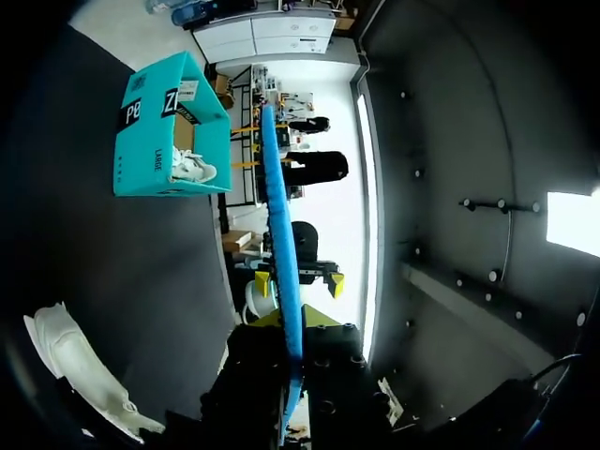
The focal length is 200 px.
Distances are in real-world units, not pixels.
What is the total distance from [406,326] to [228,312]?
12.501 feet

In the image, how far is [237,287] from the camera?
2.001 metres

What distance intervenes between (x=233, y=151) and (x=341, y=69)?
94.74 inches

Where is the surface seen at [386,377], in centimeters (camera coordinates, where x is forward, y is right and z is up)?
(334.3, 207.8, -346.2)

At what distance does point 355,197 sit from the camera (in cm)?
331.0

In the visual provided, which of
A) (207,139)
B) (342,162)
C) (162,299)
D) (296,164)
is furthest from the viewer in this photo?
(296,164)

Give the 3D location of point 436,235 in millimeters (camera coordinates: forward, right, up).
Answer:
(2491, 2108, -90)

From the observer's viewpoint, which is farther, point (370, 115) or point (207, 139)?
point (370, 115)

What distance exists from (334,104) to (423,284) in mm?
3382

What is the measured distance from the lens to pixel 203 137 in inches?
24.21

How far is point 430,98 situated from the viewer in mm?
1944

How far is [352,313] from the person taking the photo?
3.595 meters

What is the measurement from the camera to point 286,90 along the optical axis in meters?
2.922

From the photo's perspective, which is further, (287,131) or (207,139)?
(287,131)

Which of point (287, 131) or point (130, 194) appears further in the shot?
point (287, 131)

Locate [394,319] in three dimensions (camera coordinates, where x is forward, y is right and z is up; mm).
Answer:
(3285, 1888, -1757)

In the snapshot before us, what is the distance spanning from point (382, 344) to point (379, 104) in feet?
15.090

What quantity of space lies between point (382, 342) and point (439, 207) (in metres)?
2.841

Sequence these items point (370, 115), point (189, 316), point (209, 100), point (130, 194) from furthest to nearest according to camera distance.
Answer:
point (370, 115) > point (189, 316) > point (209, 100) > point (130, 194)

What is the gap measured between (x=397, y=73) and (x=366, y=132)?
1.474m

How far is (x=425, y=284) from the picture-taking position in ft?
7.780

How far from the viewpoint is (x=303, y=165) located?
6.893 feet

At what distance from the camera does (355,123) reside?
3151 millimetres
